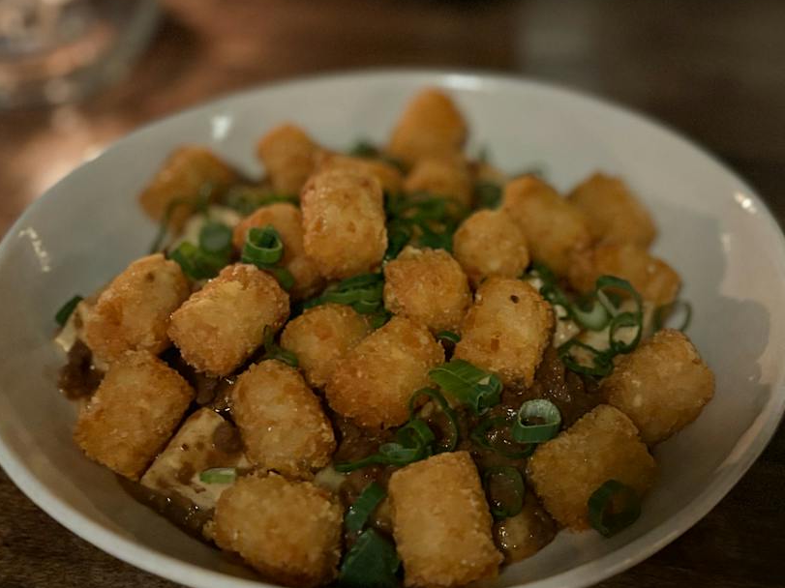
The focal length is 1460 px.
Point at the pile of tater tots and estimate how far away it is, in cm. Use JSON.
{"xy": [382, 359], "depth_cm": 32.6}
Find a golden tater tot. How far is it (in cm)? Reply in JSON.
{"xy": [441, 523], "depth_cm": 30.1}
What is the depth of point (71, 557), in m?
0.329
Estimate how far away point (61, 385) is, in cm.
34.2
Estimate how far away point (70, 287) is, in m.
0.364
